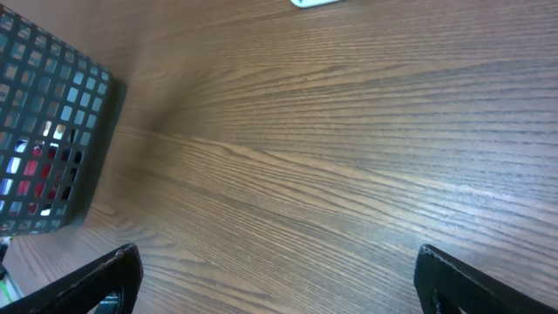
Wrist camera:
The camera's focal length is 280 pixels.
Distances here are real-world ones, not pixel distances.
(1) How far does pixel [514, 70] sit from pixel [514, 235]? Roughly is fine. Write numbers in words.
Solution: One hundred forty-four millimetres
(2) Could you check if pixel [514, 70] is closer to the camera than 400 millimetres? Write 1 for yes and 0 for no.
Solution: 1
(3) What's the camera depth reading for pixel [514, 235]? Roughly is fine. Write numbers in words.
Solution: Two hundred twenty-two millimetres
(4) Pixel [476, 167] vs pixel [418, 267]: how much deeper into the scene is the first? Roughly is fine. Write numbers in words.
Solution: One hundred fifty-five millimetres
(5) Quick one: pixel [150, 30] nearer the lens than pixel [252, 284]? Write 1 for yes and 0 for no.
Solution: 0
